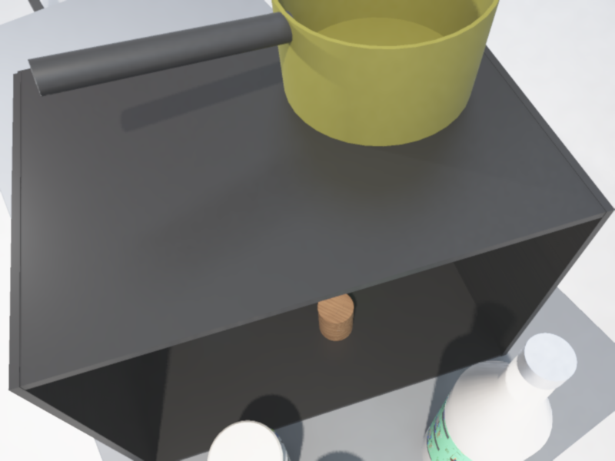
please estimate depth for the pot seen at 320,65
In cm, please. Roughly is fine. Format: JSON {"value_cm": 37}
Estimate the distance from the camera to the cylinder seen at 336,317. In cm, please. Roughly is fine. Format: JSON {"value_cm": 60}
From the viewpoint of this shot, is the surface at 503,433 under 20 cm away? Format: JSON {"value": false}
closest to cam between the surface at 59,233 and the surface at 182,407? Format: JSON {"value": "surface at 59,233"}
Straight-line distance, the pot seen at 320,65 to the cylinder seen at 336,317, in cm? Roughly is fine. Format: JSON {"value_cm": 31}
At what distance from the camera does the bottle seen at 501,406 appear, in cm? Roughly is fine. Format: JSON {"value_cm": 37}
